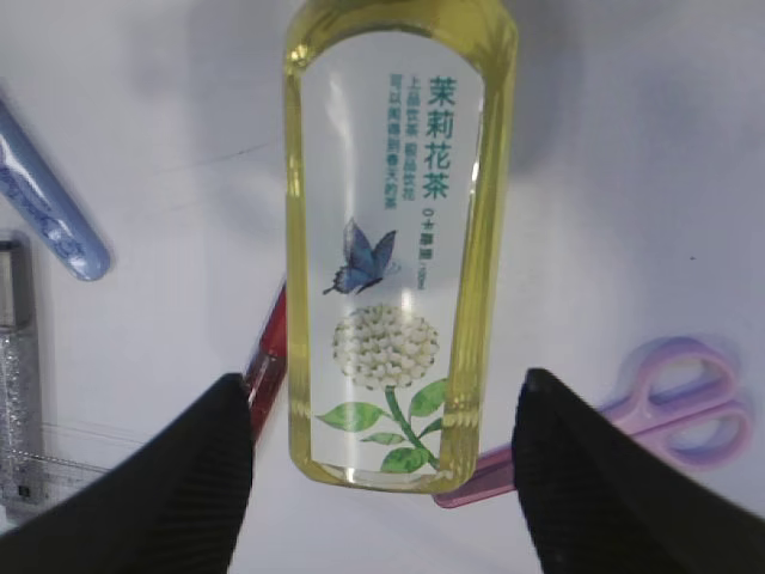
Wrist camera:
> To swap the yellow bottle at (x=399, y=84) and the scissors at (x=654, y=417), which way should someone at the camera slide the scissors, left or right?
Left.
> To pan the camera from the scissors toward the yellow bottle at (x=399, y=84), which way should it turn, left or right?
Left.
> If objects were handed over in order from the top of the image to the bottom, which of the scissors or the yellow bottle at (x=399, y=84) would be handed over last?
The scissors.
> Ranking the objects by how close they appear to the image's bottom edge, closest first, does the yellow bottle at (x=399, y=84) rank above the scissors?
No.
